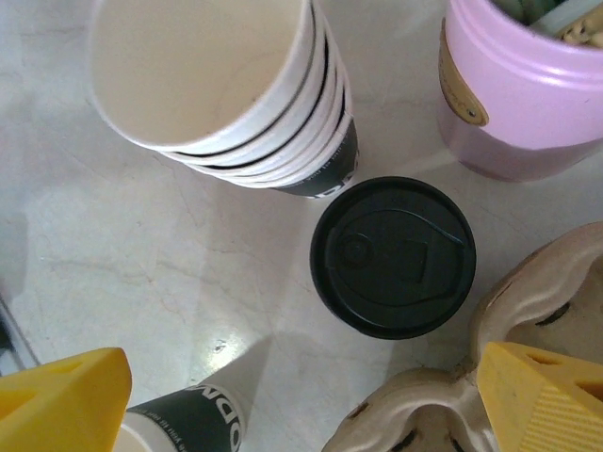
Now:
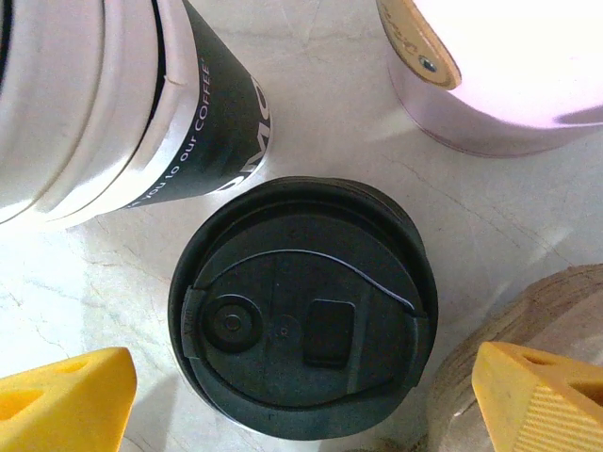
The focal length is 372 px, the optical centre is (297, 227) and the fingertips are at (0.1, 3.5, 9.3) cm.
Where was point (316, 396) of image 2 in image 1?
[403, 299]
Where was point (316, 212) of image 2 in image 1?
[405, 189]
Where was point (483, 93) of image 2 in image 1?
[500, 128]
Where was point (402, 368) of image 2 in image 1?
[455, 283]
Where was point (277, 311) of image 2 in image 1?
[382, 244]
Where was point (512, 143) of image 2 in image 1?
[522, 166]
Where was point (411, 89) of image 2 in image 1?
[456, 133]
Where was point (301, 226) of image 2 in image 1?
[397, 196]
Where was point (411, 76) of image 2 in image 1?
[459, 123]
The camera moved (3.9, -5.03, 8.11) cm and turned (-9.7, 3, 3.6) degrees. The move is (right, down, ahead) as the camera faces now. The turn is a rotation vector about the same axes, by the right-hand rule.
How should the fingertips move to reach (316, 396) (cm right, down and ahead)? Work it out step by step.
In image 1: (403, 299)
Lens distortion: small
With the camera's turn undone = (403, 299) rotated by (9.7, -3, -3.6) degrees = (383, 229)
Shift in y = 229 - 396 = -167 px
Pixels from centre = 229 - 227 = 2 px
Depth = (focal length × move down - pixels from centre × move ahead) / shift = (372 × (-5.03) - 2 × 8.11) / (-167) = (-1871.16 - 16.22) / (-167) = -1887.38 / (-167) = 11.3 cm
Right of the camera = (x - centre x) × depth / focal length = (316 - 297) × 11.3 / 372 = 0.6 cm
Down from the camera = (y - centre y) × depth / focal length = (396 - 227) × 11.3 / 372 = 5.1 cm
From the fingertips = (right, down, depth) - fingertips = (0.6, 5.1, 11.3) - (0.1, 3.5, 9.3) = (0.5, 1.6, 2.0) cm
Between the fingers? no
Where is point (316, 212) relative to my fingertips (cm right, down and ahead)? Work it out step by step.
In image 1: (405, 189)
Lens distortion: small
With the camera's turn undone = (405, 189) rotated by (9.7, -3, -3.6) degrees = (383, 118)
Shift in y = 118 - 212 = -94 px
Pixels from centre = 118 - 227 = -109 px
Depth = (focal length × move down - pixels from centre × move ahead) / shift = (372 × (-5.03) - (-109) × 8.11) / (-94) = (-1871.16 - (-883.99)) / (-94) = -987.17 / (-94) = 10.5 cm
Right of the camera = (x - centre x) × depth / focal length = (316 - 297) × 10.5 / 372 = 0.5 cm
Down from the camera = (y - centre y) × depth / focal length = (212 - 227) × 10.5 / 372 = -0.4 cm
From the fingertips = (right, down, depth) - fingertips = (0.5, -0.4, 10.5) - (0.1, 3.5, 9.3) = (0.4, -3.9, 1.2) cm
Between the fingers? no
